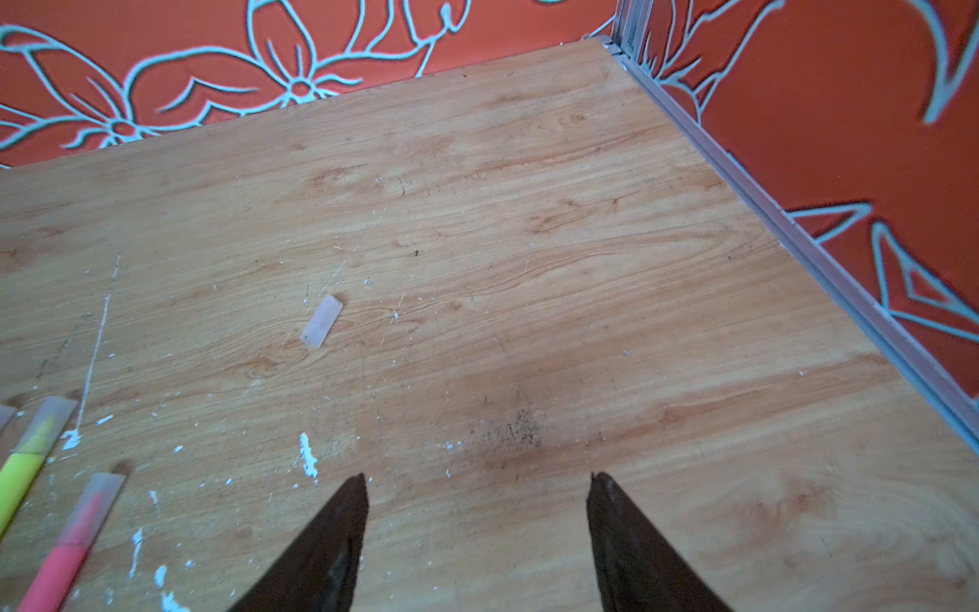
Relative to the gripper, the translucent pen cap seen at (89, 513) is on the left.
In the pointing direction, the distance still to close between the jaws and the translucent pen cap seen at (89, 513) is 6.9 cm.
